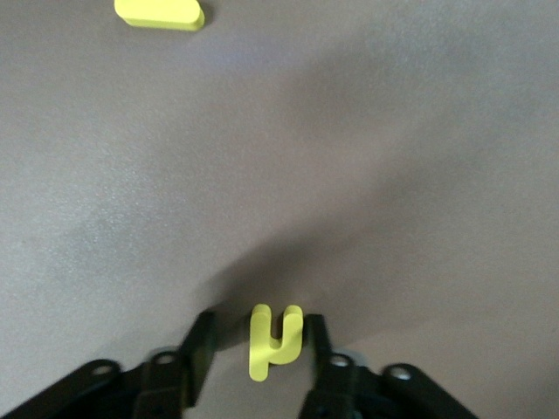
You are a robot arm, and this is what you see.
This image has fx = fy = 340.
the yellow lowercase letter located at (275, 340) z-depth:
15.2 centimetres
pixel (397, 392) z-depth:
10.0 centimetres
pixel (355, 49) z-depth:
13.2 centimetres
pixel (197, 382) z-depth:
13.1 centimetres
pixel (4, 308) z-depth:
15.4 centimetres
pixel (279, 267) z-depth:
14.9 centimetres
